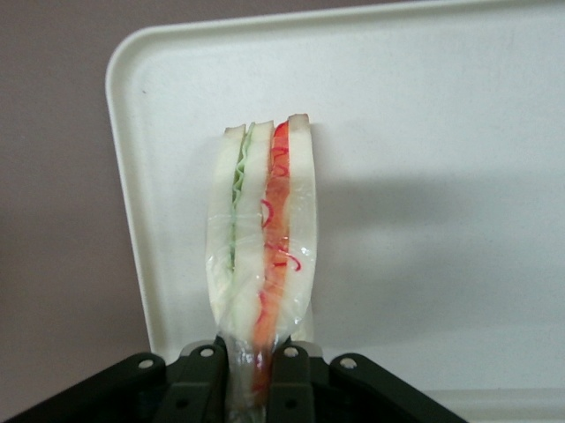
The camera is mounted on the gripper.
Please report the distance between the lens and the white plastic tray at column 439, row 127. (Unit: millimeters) 202
